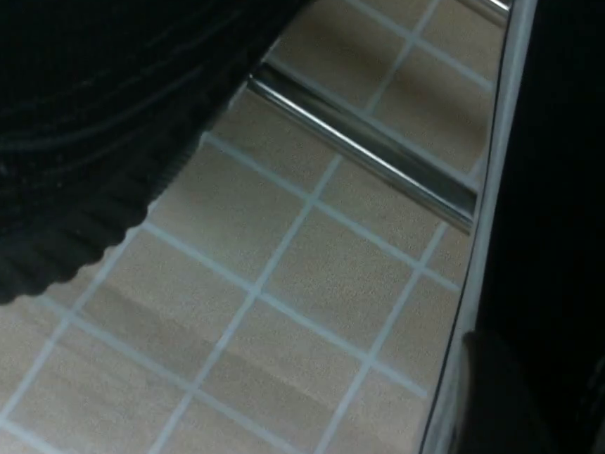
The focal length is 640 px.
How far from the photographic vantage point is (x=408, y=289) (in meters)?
0.25

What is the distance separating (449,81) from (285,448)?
0.16m

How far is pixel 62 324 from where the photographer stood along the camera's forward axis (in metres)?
0.24

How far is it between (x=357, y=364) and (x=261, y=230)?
63mm

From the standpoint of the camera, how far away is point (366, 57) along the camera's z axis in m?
0.26

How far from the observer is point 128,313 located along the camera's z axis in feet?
0.79

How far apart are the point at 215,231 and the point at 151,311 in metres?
0.04

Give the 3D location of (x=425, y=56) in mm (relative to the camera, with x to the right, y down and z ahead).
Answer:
(50, -69, 256)

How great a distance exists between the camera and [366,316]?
24.3 centimetres

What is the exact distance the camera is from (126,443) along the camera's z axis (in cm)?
23.2

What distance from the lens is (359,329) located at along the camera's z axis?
0.794 feet

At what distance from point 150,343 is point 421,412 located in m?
0.10

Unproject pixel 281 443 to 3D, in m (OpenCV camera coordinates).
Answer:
(-0.008, 0.080, 0.235)

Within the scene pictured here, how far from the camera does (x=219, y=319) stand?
0.788ft

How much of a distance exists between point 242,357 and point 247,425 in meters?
0.02

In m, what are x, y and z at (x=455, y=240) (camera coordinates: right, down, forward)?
(0.061, 0.005, 0.251)

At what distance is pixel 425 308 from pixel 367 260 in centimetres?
2.9

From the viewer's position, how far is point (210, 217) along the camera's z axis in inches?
9.66
